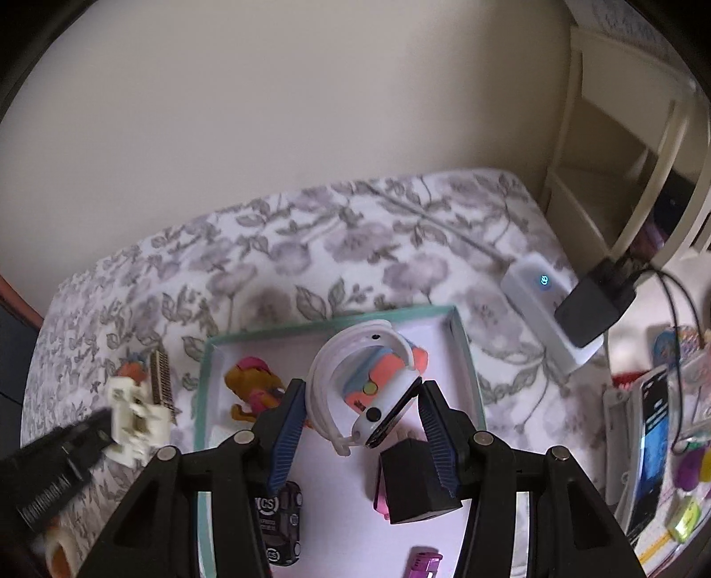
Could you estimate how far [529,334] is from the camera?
21.9cm

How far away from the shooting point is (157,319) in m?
0.30

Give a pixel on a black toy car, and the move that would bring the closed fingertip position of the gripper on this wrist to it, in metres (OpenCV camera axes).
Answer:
(280, 525), offset (-0.057, 0.111, 0.013)

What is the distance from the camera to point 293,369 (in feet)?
0.76

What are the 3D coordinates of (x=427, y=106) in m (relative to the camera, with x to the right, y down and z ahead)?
(0.091, -0.282, 0.286)

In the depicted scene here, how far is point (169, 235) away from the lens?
0.39m

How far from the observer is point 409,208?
1.044 feet

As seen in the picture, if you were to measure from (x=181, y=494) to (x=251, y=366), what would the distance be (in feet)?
0.52

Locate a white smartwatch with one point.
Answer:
(377, 391)

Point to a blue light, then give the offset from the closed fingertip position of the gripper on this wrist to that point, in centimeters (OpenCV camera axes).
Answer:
(544, 280), offset (16.8, -6.7, 8.0)

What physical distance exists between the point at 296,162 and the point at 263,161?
4.9 centimetres

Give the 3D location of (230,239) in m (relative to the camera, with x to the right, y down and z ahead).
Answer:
(-0.182, -0.104, 0.343)

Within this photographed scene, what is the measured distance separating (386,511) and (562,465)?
138 millimetres

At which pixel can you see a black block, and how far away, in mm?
[417, 479], 132 mm

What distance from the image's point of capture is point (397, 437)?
7.64 inches

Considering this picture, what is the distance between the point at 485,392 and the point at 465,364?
0.110ft

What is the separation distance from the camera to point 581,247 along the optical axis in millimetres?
296

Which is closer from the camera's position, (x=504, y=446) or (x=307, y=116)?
(x=504, y=446)

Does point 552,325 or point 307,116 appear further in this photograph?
point 307,116

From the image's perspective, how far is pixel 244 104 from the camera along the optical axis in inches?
10.47

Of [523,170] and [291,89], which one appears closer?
[291,89]
